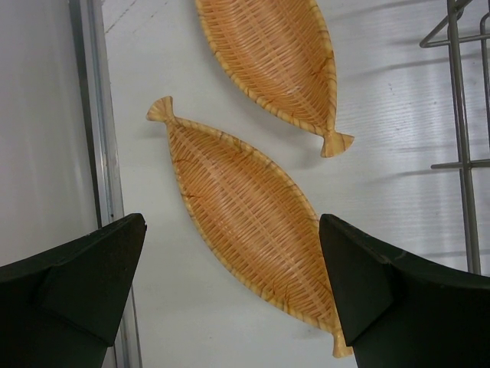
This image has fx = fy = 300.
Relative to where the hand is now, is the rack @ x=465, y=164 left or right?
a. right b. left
a. right
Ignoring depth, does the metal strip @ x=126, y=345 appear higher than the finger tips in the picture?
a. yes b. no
b. no
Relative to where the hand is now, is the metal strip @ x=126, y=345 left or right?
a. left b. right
a. left
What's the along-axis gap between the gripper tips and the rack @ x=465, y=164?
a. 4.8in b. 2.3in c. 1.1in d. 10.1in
a. 4.8in
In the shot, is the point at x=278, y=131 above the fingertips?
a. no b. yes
b. yes
